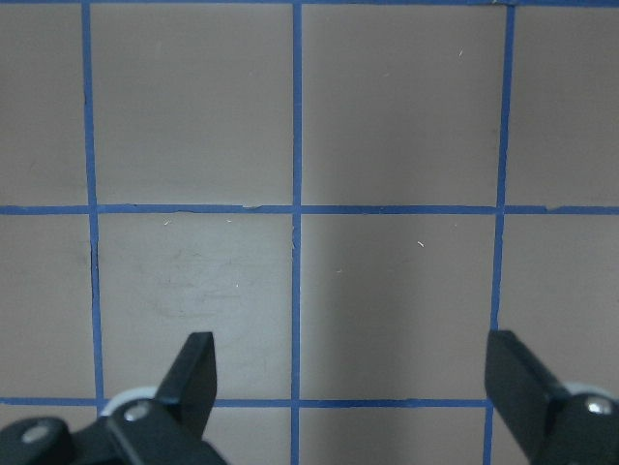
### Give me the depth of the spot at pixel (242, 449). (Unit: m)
0.566

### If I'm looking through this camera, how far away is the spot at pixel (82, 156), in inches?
20.9

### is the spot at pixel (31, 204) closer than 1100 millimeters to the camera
Yep

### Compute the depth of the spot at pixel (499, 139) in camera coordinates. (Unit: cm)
53.4

